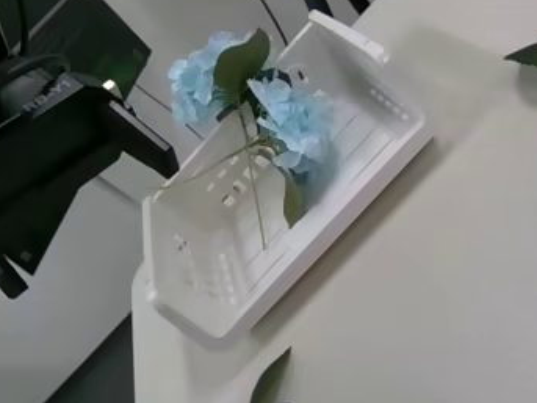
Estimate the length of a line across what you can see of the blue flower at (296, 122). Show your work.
Physical size ≈ 11.3 cm
Edge pixels: (286, 82), (309, 170)
Apparent size = √((309 − 286)² + (170 − 82)²) = 91 px
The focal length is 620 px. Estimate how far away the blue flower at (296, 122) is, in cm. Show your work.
Depth = focal length × physical size / apparent size = 620 × 11.3 / 91 = 77.0 cm
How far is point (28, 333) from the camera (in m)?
2.738
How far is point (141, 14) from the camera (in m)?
2.365
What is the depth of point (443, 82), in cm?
73.5
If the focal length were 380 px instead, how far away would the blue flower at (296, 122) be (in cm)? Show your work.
Depth = focal length × physical size / apparent size = 380 × 11.3 / 91 = 47.2 cm
